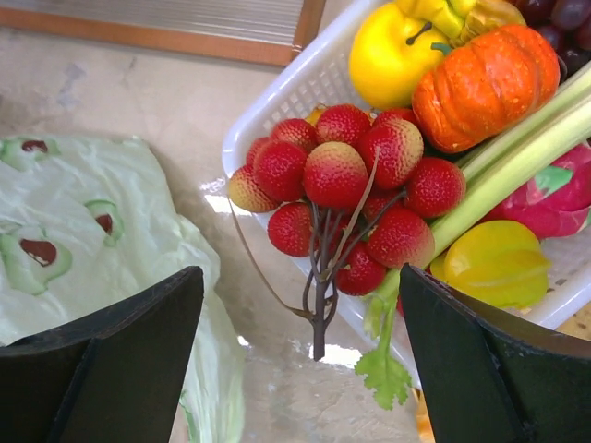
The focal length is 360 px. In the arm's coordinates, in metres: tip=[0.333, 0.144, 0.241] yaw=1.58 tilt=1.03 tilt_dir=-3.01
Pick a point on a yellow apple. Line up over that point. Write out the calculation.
Yellow apple: pixel (397, 51)
Where the gripper would land: (322, 273)
Offset right in the picture ≈ 0.049 m
Offset up in the picture ≈ 0.157 m
Picture right, in the arm's axes = (cos(yaw), sin(yaw)) = (cos(1.58), sin(1.58)) = (-0.009, 1.000)
Picture up, in the arm's axes = (-sin(yaw), cos(yaw)) = (-1.000, -0.009)
Move = offset right · picture right + offset up · picture up = 0.049 · (-0.009, 1.000) + 0.157 · (-1.000, -0.009) = (-0.157, 0.048) m
Target = tip + move = (0.333, 0.144) + (-0.157, 0.048) = (0.176, 0.192) m
Length of the move = √((-0.157)² + 0.048²) = 0.164 m
Lined up to begin with (within 0.02 m)? 0.164 ≥ 0.02, so no
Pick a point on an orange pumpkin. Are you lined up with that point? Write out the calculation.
Orange pumpkin: pixel (485, 83)
Where the gripper would land: (322, 273)
Offset right in the picture ≈ 0.089 m
Offset up in the picture ≈ 0.097 m
Picture right, in the arm's axes = (cos(yaw), sin(yaw)) = (cos(1.58), sin(1.58)) = (-0.009, 1.000)
Picture up, in the arm's axes = (-sin(yaw), cos(yaw)) = (-1.000, -0.009)
Move = offset right · picture right + offset up · picture up = 0.089 · (-0.009, 1.000) + 0.097 · (-1.000, -0.009) = (-0.098, 0.088) m
Target = tip + move = (0.333, 0.144) + (-0.098, 0.088) = (0.235, 0.232) m
Length of the move = √((-0.098)² + 0.088²) = 0.132 m
Lined up (within 0.02 m)? 0.132 ≥ 0.02, so no
